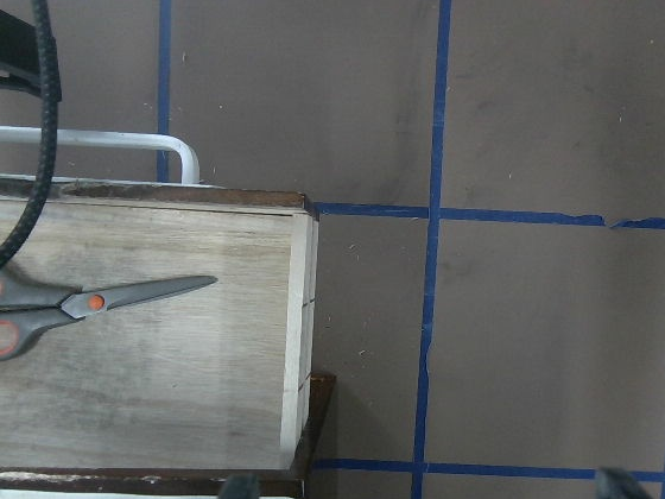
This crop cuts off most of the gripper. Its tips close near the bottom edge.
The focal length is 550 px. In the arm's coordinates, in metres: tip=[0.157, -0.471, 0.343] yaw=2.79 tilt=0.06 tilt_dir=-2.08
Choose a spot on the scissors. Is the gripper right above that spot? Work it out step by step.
Scissors: pixel (36, 308)
Where the gripper would land: (395, 332)
Gap right in the picture ≈ -0.246 m
Gap up in the picture ≈ 0.039 m
Picture right, in the arm's axes = (cos(yaw), sin(yaw)) = (cos(2.79), sin(2.79)) = (-0.939, 0.344)
Picture up, in the arm's axes = (-sin(yaw), cos(yaw)) = (-0.344, -0.939)
Move = gap right × picture right + gap up × picture up = -0.246 × (-0.939, 0.344) + 0.039 × (-0.344, -0.939) = (0.218, -0.121) m
New position = tip + move = (0.157, -0.471) + (0.218, -0.121) = (0.375, -0.592) m
Distance to move = √(0.218² + (-0.121)²) = 0.249 m
Lined up (within 0.02 m)? 0.249 ≥ 0.02, so no
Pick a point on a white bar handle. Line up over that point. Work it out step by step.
White bar handle: pixel (12, 134)
Where the gripper would land: (395, 332)
Gap right in the picture ≈ -0.239 m
Gap up in the picture ≈ 0.150 m
Picture right, in the arm's axes = (cos(yaw), sin(yaw)) = (cos(2.79), sin(2.79)) = (-0.939, 0.344)
Picture up, in the arm's axes = (-sin(yaw), cos(yaw)) = (-0.344, -0.939)
Move = gap right × picture right + gap up × picture up = -0.239 × (-0.939, 0.344) + 0.150 × (-0.344, -0.939) = (0.173, -0.223) m
New position = tip + move = (0.157, -0.471) + (0.173, -0.223) = (0.330, -0.694) m
Distance to move = √(0.173² + (-0.223)²) = 0.282 m
Lined up already (within 0.02 m)? 0.282 ≥ 0.02, so no
